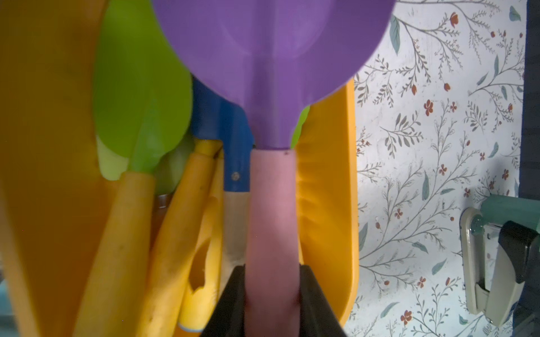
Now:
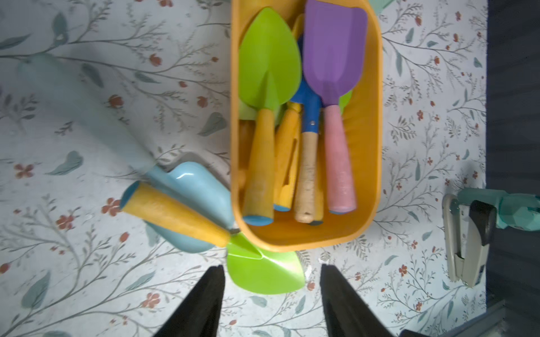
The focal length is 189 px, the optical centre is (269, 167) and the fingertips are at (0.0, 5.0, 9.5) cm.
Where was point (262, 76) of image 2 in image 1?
[132, 110]
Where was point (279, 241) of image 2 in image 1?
out of view
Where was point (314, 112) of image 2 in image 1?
[240, 156]
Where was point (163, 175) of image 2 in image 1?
out of view
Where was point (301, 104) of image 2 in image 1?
[218, 142]
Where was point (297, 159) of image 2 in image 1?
[219, 236]
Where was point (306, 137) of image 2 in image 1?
[228, 202]
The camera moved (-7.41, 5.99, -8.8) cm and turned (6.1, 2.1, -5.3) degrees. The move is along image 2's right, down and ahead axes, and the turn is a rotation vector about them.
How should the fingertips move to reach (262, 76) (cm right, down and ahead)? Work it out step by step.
Same point in image 1: (132, 110)
Lens distortion: small
Corrected for the turn = (132, 110) rotated by (-6.1, -2.1, 5.3) degrees = (130, 118)
Shift in x = 130 - 262 = -132 px
Pixels from centre = 130 - 269 = -139 px
Depth = (focal length * move right - pixels from centre * move ahead) / shift = (189 * (-7.41) - (-139) * (-8.8)) / (-132) = (-1400.49 - 1223.2) / (-132) = -2623.69 / (-132) = 19.9 cm
Right of the camera ~ -0.7 cm
Down from the camera ~ -9.0 cm
From the fingertips = (right, down, depth) - fingertips = (-0.7, -9.0, 19.9) - (0.0, 5.0, 9.5) = (-0.7, -14.0, 10.4) cm
Between the fingers? no
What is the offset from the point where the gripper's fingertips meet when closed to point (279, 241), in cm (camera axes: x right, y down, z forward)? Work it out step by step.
Same point in image 1: out of view, so can't triangulate
Depth ~ 17.0 cm
Right of the camera ~ 1.0 cm
Down from the camera ~ 6.2 cm
From the fingertips = (right, down, depth) - fingertips = (1.0, 6.2, 17.0) - (0.0, 5.0, 9.5) = (1.0, 1.2, 7.5) cm
Between the fingers? no
